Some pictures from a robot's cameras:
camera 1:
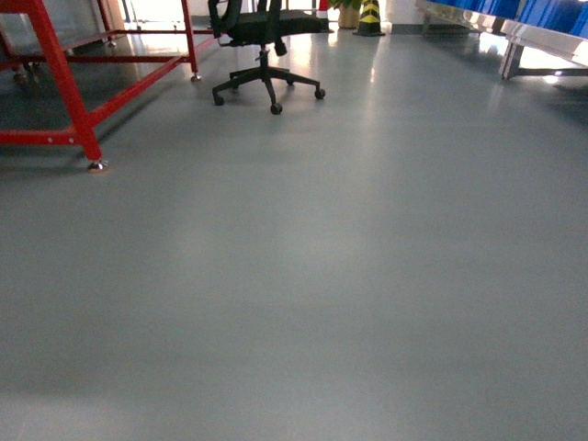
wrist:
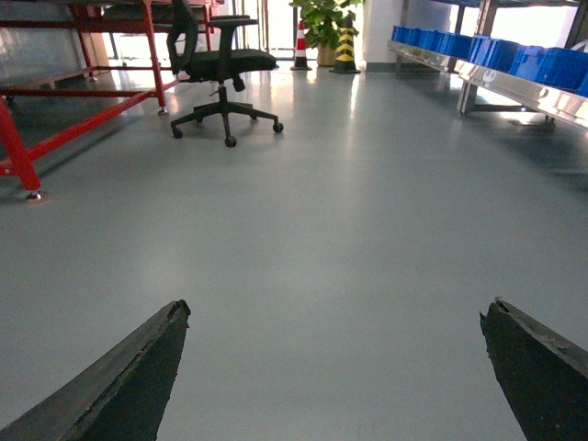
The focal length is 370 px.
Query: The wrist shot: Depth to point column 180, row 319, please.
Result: 9.8 cm
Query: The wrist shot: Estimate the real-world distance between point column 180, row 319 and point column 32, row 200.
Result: 169.5 cm
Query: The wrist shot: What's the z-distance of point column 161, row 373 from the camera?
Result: 8.7 cm
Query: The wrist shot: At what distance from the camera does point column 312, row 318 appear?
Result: 91.4 cm
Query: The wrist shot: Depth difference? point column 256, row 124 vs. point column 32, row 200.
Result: 98.3 cm
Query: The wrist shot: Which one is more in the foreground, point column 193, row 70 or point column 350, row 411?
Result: point column 350, row 411
